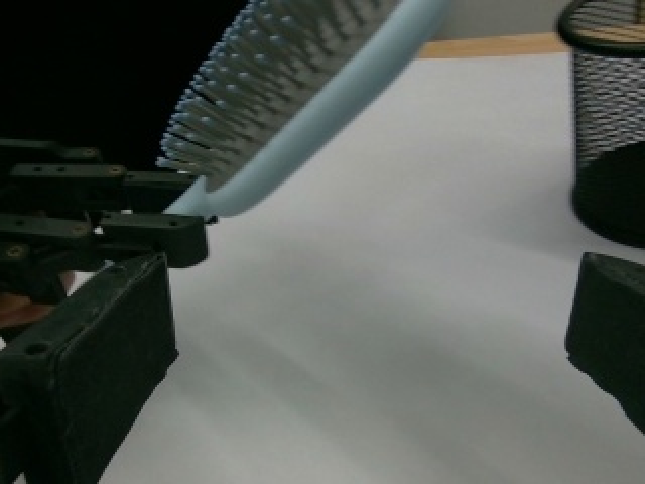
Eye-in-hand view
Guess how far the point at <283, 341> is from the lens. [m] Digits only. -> 0.242
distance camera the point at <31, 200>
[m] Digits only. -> 0.205
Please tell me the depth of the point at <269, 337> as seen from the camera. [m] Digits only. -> 0.249
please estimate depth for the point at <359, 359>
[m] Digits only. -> 0.214
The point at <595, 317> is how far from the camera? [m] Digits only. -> 0.083
